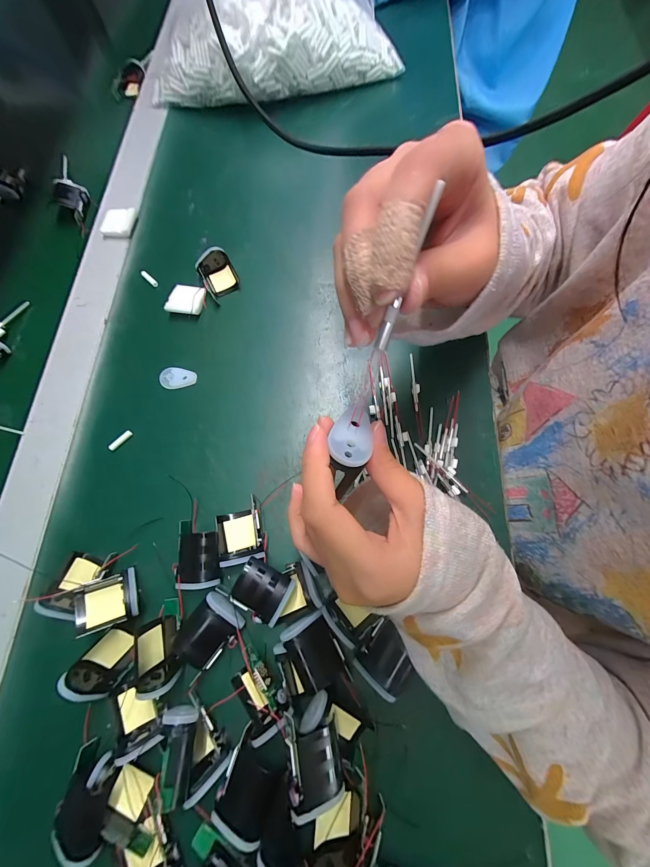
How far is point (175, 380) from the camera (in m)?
0.301
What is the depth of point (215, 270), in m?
0.317
